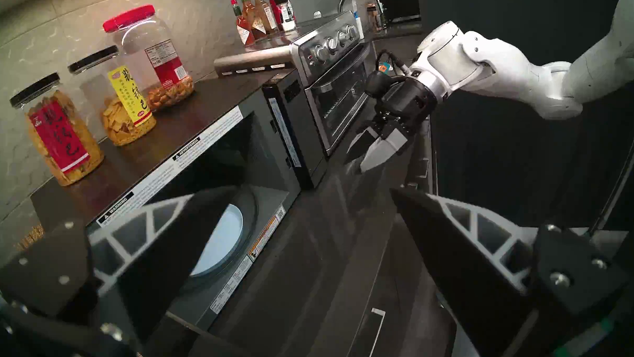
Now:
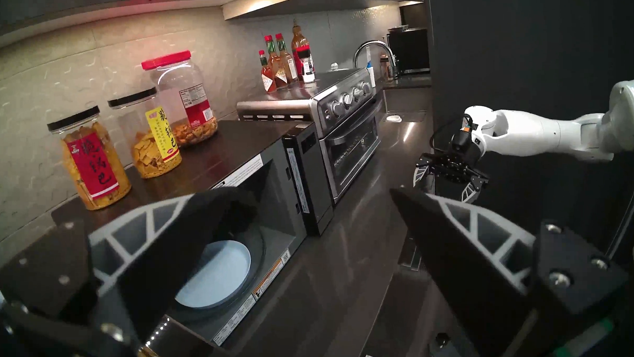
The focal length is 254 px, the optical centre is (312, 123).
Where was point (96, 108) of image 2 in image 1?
[55, 75]
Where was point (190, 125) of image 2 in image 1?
[162, 86]
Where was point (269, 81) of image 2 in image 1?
[246, 33]
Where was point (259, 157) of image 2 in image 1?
[237, 109]
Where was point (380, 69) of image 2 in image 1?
[367, 19]
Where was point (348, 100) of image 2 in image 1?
[333, 44]
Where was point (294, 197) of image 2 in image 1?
[282, 151]
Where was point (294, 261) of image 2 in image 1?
[289, 217]
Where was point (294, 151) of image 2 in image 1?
[277, 101]
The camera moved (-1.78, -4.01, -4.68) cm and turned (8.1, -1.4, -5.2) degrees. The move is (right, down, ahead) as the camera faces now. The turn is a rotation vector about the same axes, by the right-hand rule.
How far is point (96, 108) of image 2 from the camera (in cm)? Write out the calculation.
Same point in image 1: (55, 75)
Lens distortion: too large to triangulate
Estimated depth ≈ 40.6 cm
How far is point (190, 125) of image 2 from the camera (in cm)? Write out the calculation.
Same point in image 1: (162, 86)
Lens distortion: too large to triangulate
Estimated depth ≈ 61.6 cm
